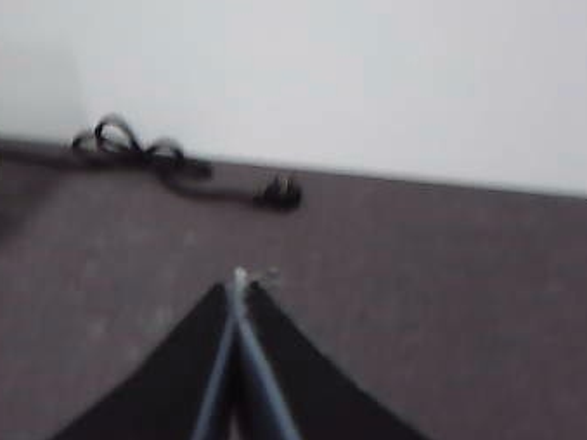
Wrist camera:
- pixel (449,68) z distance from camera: 80.7 centimetres
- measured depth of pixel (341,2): 77.6 centimetres
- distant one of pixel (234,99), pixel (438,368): pixel (234,99)
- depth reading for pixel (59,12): 78.7 centimetres
